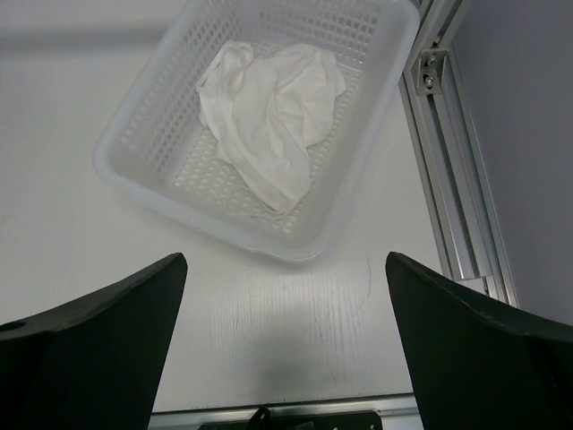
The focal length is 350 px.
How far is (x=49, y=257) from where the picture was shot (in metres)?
0.434

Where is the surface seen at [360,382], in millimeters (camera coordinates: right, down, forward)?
(82, 184, 394)

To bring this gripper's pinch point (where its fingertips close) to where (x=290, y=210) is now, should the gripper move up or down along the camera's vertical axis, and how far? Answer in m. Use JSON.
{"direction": "up", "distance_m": 0.030}

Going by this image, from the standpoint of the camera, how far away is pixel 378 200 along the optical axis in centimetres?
45.3

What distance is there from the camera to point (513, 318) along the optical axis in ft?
0.256

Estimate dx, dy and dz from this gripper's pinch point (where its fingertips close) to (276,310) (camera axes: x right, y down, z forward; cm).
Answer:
(-1.2, 9.0, 26.6)

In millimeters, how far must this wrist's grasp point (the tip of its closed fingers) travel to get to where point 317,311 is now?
283

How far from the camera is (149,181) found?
0.418m

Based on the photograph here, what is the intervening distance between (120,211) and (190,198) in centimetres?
9.3

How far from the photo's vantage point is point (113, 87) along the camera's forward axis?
20.04 inches

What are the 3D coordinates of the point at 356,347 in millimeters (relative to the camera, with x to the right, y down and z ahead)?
(80, 148, 405)

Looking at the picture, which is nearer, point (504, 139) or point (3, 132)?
point (504, 139)

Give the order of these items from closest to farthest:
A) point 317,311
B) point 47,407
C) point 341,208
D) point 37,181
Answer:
point 47,407 < point 341,208 < point 317,311 < point 37,181

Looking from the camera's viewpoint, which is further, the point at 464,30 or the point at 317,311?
the point at 464,30

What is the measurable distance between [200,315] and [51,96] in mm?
391

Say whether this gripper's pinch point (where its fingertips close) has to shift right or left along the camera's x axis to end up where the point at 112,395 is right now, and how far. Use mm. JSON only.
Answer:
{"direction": "left", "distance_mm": 44}

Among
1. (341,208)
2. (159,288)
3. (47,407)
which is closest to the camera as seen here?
(47,407)

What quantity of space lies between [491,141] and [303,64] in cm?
27.9

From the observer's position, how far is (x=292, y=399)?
0.388 m

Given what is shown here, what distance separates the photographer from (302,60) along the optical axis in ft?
1.679

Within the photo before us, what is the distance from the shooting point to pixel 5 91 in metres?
0.506

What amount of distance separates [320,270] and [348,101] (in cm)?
24.3

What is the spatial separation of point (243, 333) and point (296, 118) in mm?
290

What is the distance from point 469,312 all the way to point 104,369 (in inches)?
3.56

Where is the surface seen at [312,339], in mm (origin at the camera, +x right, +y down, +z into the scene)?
(30, 139, 406)

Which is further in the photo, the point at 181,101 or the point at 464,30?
the point at 464,30

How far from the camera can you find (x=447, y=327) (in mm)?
93
